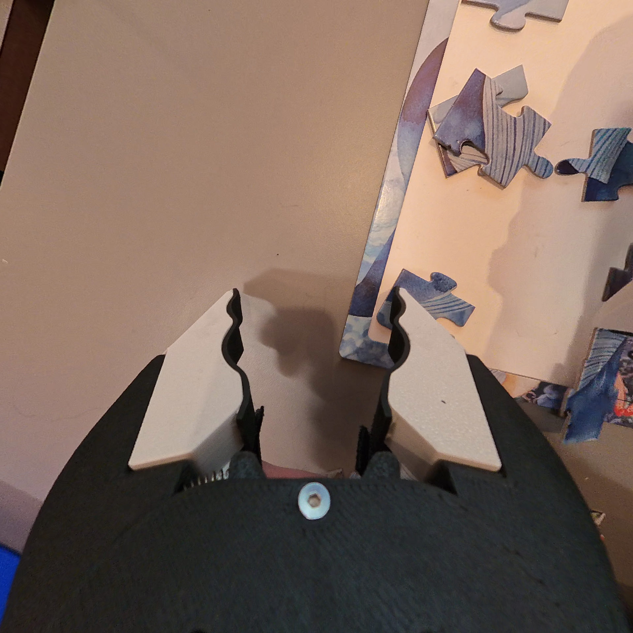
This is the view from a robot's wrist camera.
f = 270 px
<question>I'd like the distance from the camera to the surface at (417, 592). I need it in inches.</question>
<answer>1.5 in.</answer>
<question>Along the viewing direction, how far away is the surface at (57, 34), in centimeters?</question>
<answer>13.9 cm.</answer>
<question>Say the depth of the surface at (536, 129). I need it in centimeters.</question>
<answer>13.3 cm.</answer>
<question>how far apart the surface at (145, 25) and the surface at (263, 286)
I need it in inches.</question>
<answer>5.7 in.</answer>
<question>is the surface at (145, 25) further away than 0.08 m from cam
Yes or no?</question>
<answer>Yes.</answer>
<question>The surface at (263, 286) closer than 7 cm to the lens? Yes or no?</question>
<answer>No.</answer>
